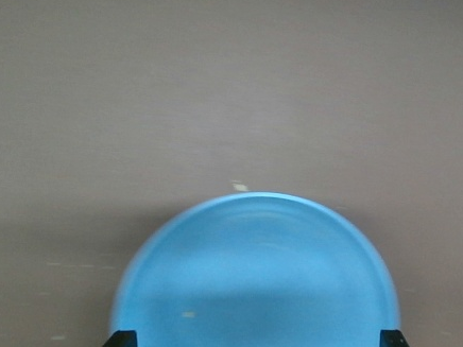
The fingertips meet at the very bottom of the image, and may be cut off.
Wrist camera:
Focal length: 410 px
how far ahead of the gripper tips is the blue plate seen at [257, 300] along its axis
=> roughly 143 mm
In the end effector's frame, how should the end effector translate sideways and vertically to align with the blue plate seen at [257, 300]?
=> left: 12 mm, down: 39 mm
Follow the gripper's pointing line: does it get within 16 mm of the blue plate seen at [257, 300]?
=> no
